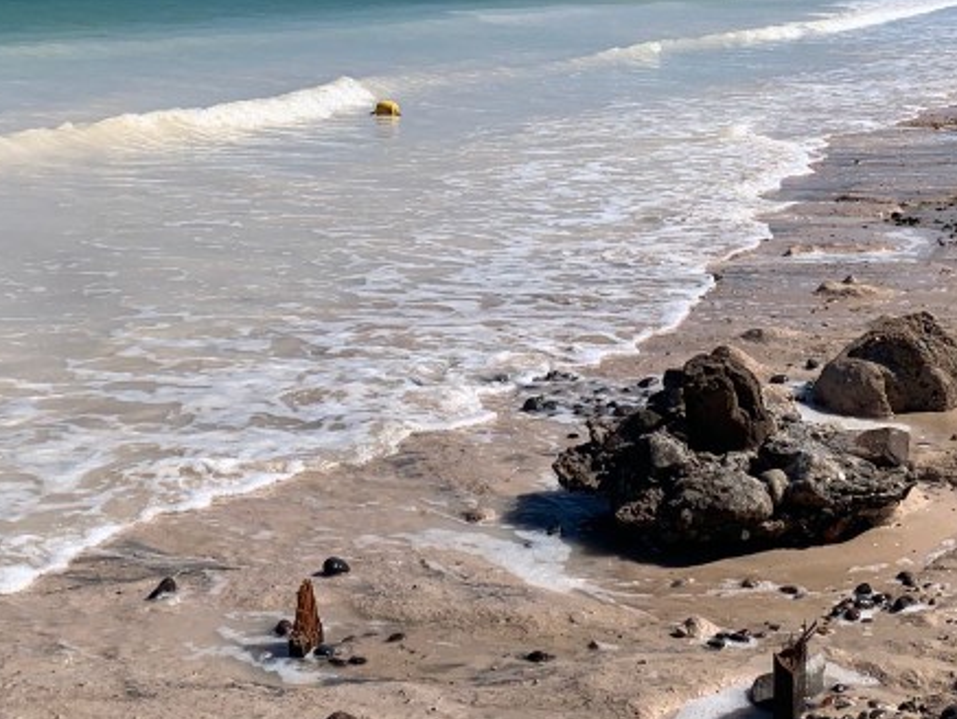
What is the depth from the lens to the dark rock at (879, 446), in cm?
566.8
